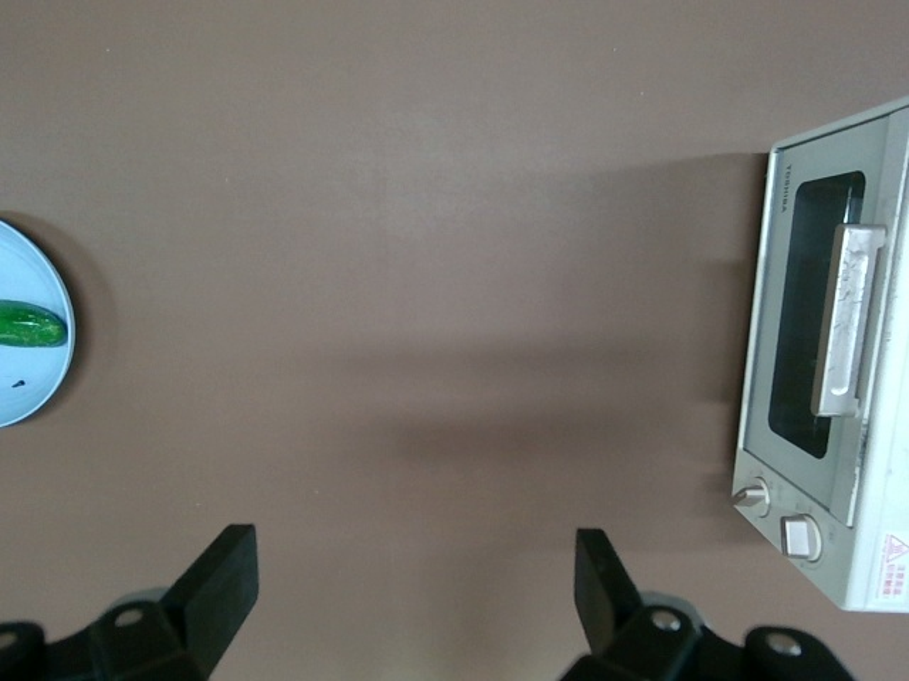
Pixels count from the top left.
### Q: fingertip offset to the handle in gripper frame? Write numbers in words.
Two hundred seventy-five millimetres right, forty millimetres up, two hundred twenty-eight millimetres forward

